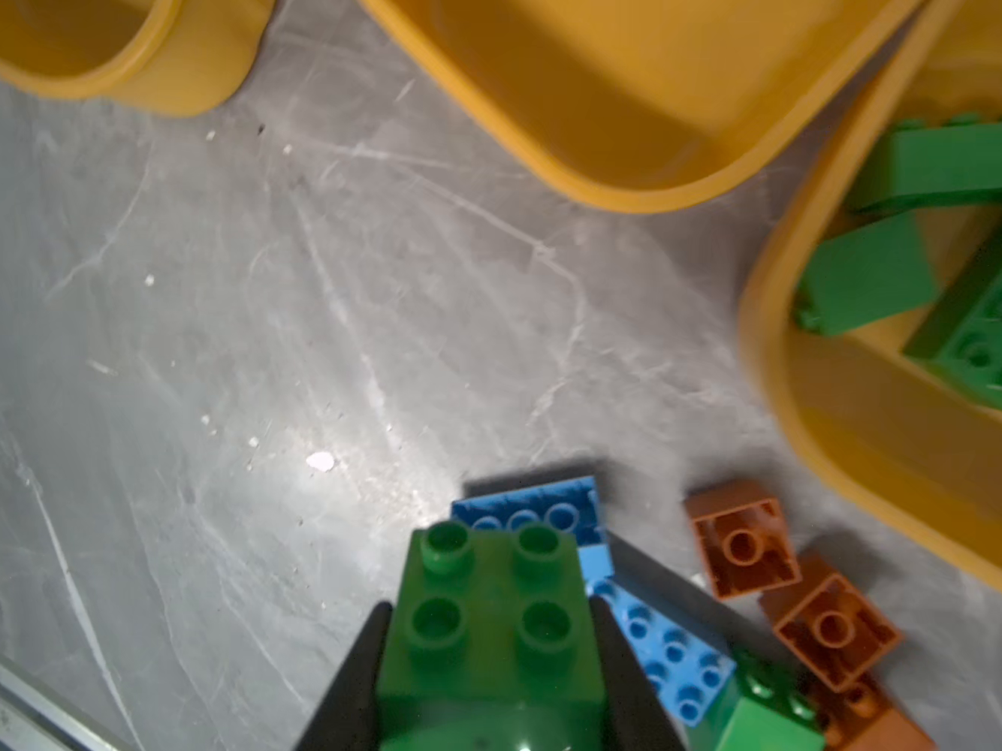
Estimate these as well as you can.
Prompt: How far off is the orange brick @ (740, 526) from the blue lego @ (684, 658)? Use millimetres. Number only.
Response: 54

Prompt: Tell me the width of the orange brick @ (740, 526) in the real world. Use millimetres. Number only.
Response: 33

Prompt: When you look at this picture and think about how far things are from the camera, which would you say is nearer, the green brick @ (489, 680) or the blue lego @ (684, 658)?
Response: green brick

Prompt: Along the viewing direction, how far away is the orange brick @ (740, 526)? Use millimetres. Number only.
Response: 193

